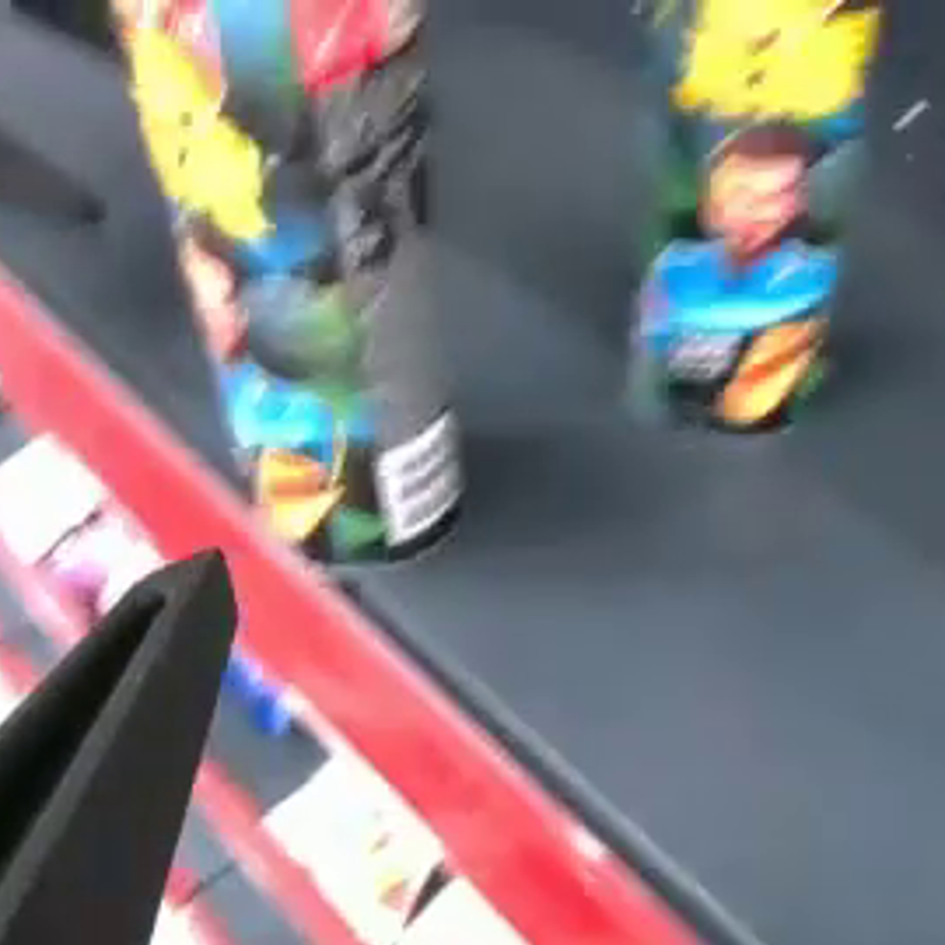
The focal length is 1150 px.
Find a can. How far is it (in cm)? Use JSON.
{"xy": [761, 64], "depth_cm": 27.1}
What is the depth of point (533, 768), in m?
0.284
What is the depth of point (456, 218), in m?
0.456
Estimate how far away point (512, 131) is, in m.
0.501
